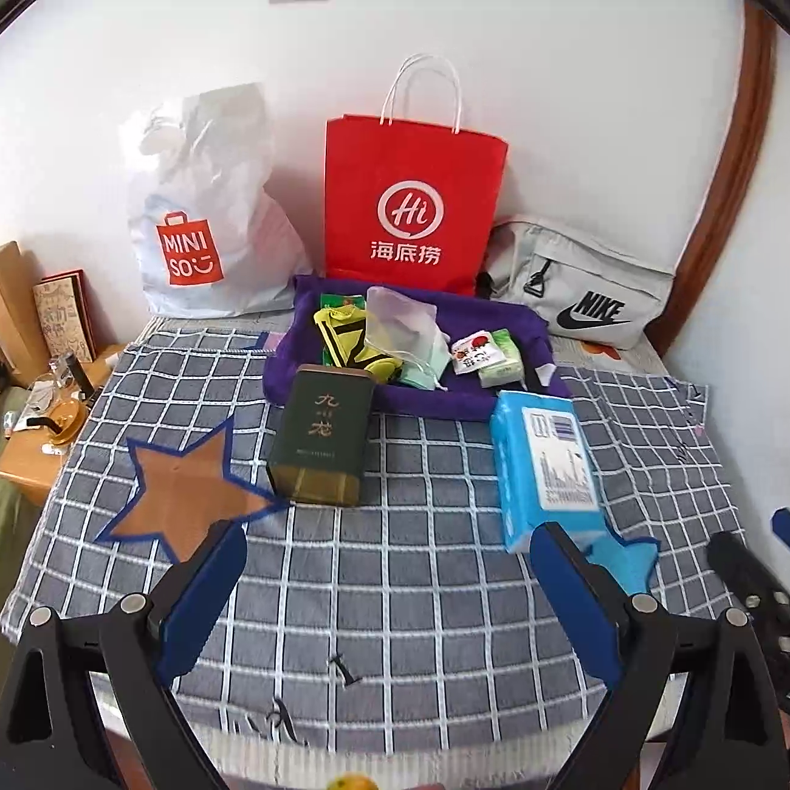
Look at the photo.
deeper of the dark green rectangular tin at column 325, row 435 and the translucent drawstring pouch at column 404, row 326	The translucent drawstring pouch.
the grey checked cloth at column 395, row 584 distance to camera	11.7in.
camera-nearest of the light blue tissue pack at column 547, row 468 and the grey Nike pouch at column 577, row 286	The light blue tissue pack.
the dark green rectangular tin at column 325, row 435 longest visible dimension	5.2in.
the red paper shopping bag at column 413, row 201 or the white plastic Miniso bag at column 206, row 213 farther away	The red paper shopping bag.
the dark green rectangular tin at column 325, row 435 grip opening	3.1in.
